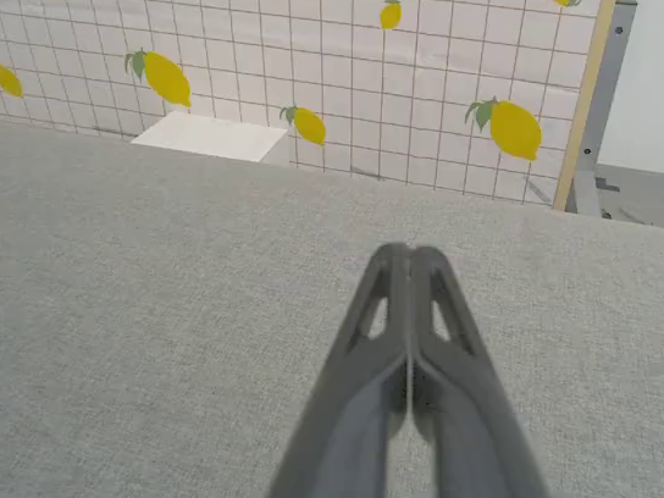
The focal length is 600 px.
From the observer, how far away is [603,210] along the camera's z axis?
101.7cm

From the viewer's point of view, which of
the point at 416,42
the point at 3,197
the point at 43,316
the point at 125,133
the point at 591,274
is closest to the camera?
the point at 43,316

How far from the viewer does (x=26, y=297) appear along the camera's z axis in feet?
1.110

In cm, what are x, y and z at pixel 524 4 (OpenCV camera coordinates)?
(26.3, -33.5, 78.5)

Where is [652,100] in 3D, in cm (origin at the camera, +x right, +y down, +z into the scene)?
(55.3, -25.5, 98.1)

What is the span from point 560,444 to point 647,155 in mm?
945

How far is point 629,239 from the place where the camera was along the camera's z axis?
0.400 m

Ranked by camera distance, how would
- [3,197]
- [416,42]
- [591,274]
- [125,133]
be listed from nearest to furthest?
[591,274] < [3,197] < [416,42] < [125,133]

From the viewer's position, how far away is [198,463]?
256 mm

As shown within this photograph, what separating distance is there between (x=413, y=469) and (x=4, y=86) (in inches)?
47.47

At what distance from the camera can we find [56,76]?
1.120 m

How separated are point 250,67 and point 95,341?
750mm

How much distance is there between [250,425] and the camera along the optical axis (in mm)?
270

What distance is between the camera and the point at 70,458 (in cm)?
26.0

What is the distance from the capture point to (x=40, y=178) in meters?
0.452

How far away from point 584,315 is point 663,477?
99 mm

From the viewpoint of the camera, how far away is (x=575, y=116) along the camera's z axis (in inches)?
33.38

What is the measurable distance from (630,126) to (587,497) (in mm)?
943

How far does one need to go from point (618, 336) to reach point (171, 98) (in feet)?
3.023

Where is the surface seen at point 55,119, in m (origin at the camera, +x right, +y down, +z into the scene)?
(-0.525, -0.250, 1.183)

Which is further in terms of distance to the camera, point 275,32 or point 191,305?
point 275,32

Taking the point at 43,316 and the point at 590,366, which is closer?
the point at 590,366

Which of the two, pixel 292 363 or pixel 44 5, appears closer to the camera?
pixel 292 363
